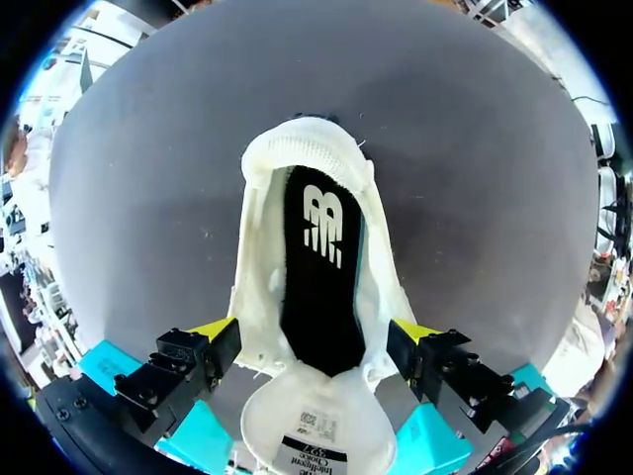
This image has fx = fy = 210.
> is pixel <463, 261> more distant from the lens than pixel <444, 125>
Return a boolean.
True
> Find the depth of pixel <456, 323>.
206 mm.
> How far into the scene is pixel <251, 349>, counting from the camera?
109 mm.
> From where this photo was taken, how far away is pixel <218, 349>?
76 mm.
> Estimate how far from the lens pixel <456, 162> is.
162 mm.
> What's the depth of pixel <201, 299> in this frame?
219 mm.
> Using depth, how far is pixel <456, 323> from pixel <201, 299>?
318 mm.
